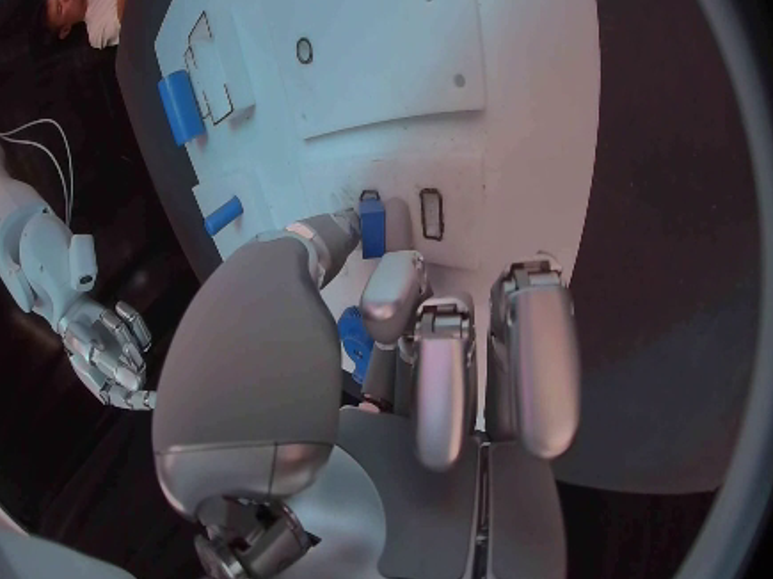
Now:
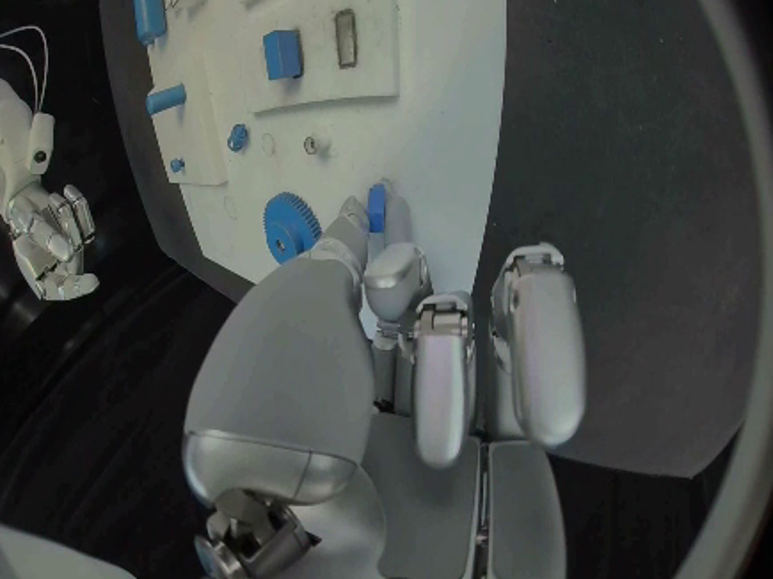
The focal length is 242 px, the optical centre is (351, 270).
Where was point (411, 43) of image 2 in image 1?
[494, 222]
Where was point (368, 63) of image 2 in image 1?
[455, 241]
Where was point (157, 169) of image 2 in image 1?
[205, 246]
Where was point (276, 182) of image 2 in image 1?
[350, 300]
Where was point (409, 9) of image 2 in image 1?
[496, 190]
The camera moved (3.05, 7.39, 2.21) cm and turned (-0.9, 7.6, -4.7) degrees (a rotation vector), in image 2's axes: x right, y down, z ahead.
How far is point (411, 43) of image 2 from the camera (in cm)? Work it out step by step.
In image 1: (494, 222)
Lens distortion: too large to triangulate
Depth ~ 9.7 cm
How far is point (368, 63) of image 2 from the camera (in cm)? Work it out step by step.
In image 1: (455, 241)
Lens distortion: too large to triangulate
Depth ~ 10.6 cm
